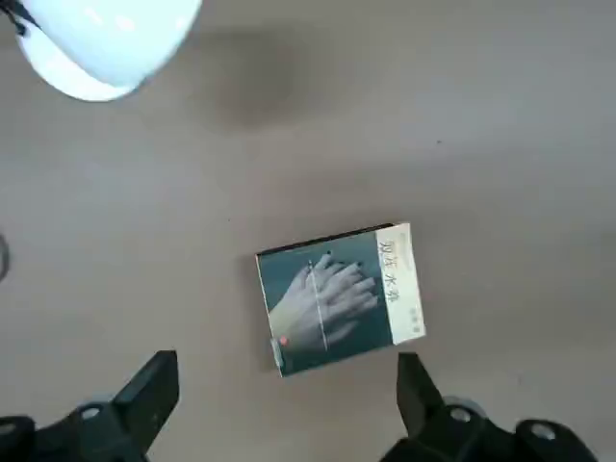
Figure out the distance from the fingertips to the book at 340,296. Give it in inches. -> ~13 inches
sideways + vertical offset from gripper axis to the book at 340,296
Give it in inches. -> right: 2 inches and down: 3 inches
